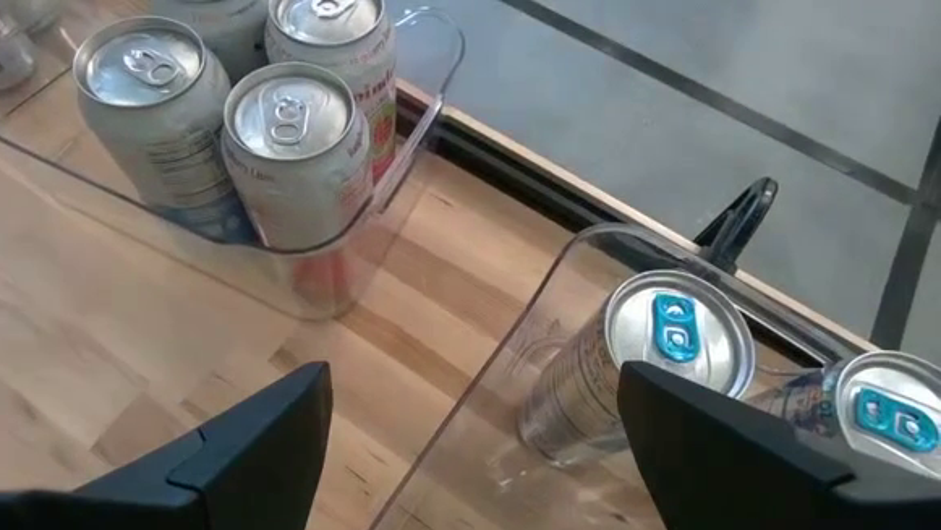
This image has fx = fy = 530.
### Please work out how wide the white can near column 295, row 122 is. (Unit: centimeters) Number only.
6.2

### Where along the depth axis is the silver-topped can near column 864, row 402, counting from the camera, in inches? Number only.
6.8

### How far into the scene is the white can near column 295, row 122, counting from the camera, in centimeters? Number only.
21.9

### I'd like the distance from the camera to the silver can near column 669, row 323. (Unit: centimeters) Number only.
18.2

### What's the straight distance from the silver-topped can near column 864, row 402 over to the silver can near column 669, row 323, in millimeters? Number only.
68

